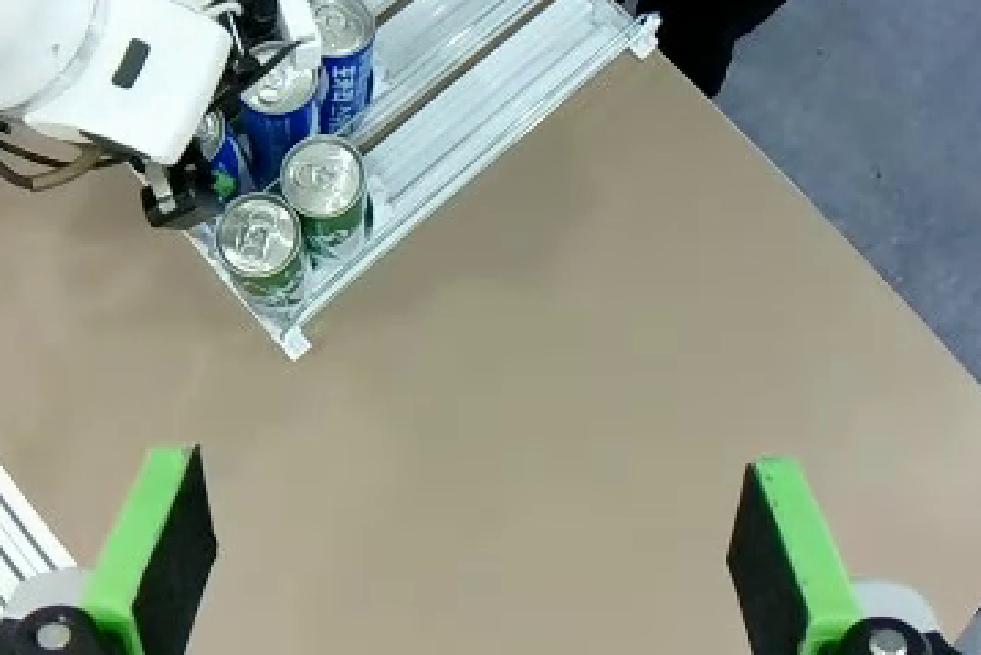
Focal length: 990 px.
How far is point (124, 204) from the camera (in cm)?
71.8
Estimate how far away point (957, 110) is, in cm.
180.4
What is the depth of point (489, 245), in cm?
72.5
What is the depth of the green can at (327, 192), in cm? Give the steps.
True span ~ 4.6 cm
Opposite edges: (293, 210), (362, 175)
Span in pixels = sqrt((362 - 293)**2 + (210 - 175)**2) = 77 px
Distance = focal length * true span / span in pixels = 990 * 4.6 / 77 = 59.1 cm
